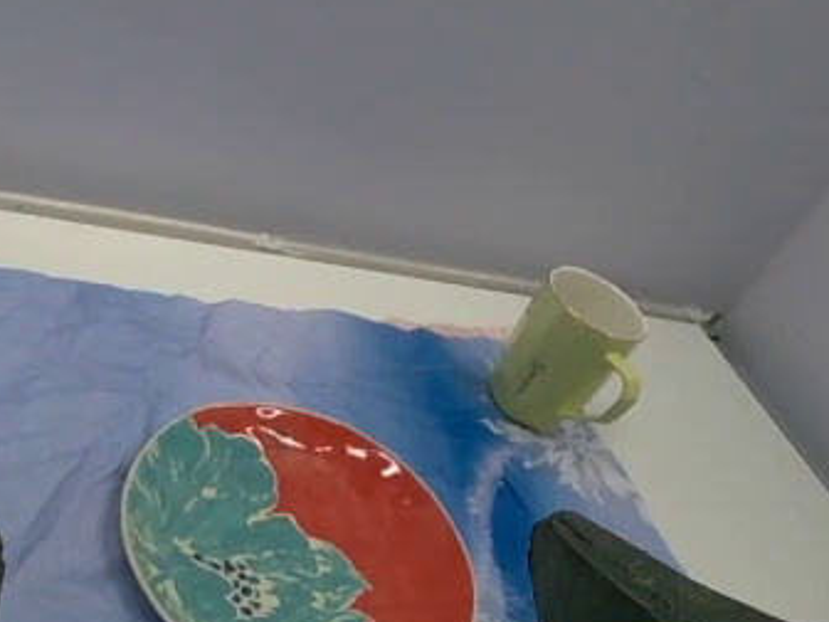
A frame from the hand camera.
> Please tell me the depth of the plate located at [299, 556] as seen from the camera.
The camera is 560 mm from the plate located at [299, 556].
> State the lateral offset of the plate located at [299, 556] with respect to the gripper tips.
About 5 mm to the right, I think.
